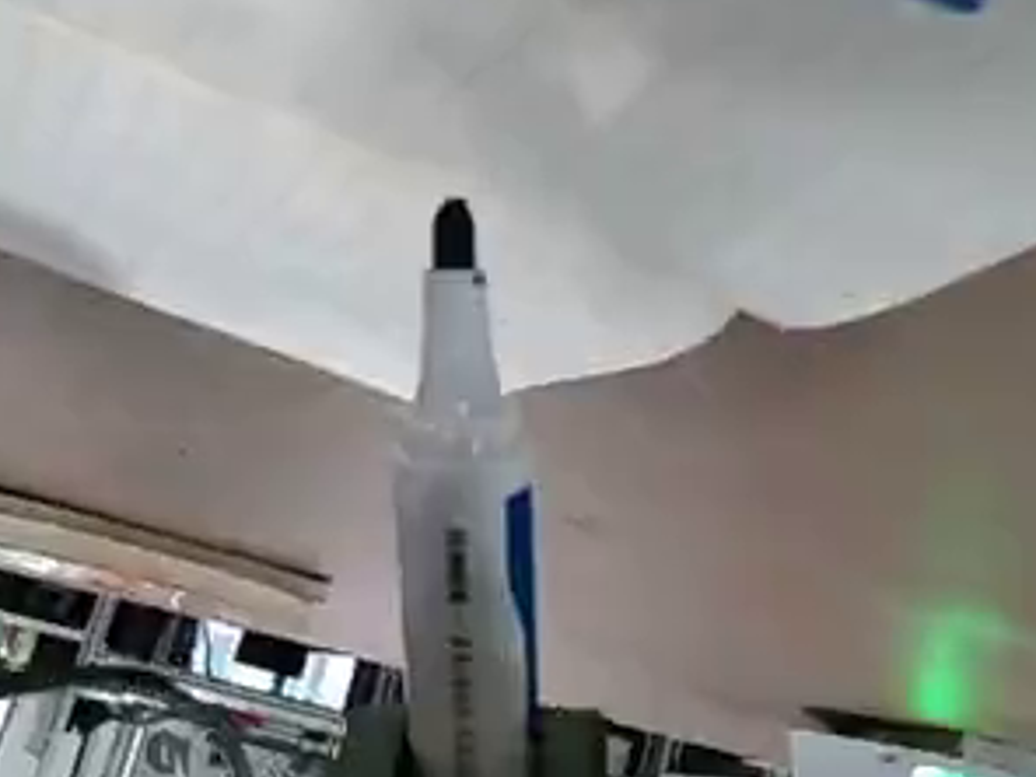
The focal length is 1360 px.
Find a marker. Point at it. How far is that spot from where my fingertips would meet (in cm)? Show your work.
Where the fingertips would meet: pixel (486, 764), depth ≈ 15.6 cm
Marker: pixel (460, 477), depth ≈ 13.2 cm
Forward = object depth − fingertip depth = 13.2 − 15.6 = -2.4 cm
Right of the fingertips ≈ -0.1 cm
Down from the fingertips ≈ -3.6 cm
Distance = √(forward² + right² + down²) = √((-2.4)² + (-0.1)² + (-3.6)²) = 4.3 cm
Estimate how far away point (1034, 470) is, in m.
0.289
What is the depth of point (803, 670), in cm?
67.5
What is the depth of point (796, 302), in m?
0.211
